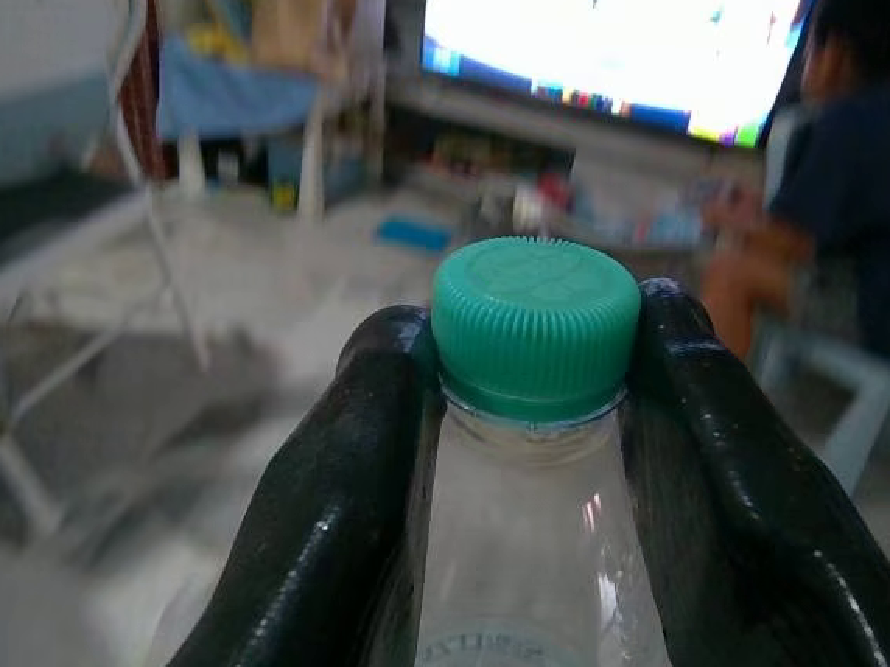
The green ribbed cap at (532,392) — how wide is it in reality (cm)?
For the green ribbed cap at (532,392), the width is 2.7 cm.
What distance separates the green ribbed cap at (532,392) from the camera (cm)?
Seen from the camera, the green ribbed cap at (532,392) lies at a depth of 8.0 cm.
